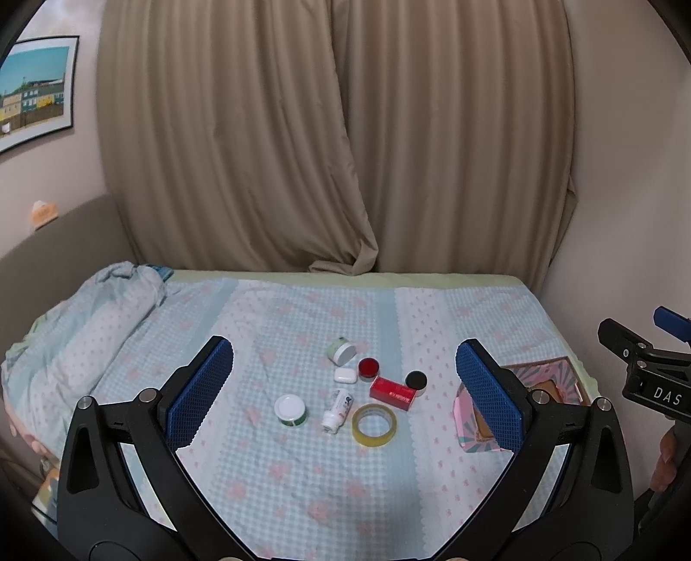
Let me know the depth of point (445, 307). Measure in m. Leave out the unit.
Answer: 0.836
Given point (128, 198) and the black-lidded jar located at (416, 381), return the one closer to the camera.
Answer: black-lidded jar located at (416, 381)
What's the z-distance of the tipped green-white jar located at (341, 349) from the camera? Measure in m. Leave out the unit.
Answer: 0.640
Tell me how far into the scene point (174, 323) sits, measured from the camera. Measure in m. Leave out the unit.
Answer: 0.766
Can you tell how far point (243, 440) is from the camera? Measure in m. Leave out the unit.
Answer: 0.456
camera to point (156, 374) distance pls
Measure in m. Leave out the unit.
Answer: 0.574
